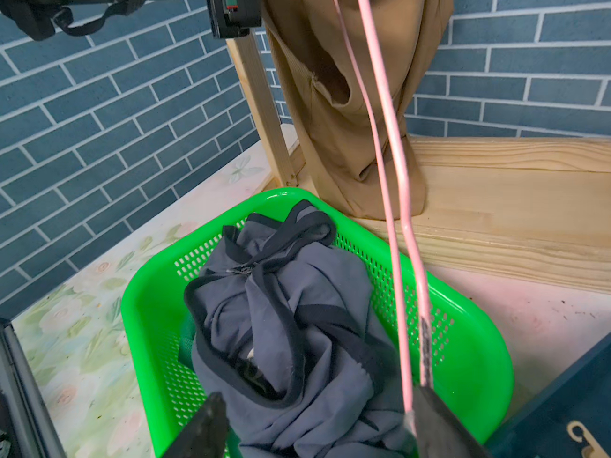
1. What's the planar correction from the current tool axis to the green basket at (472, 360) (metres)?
Right: 0.132 m, down: 0.127 m.
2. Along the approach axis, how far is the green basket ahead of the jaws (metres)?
0.127 m.
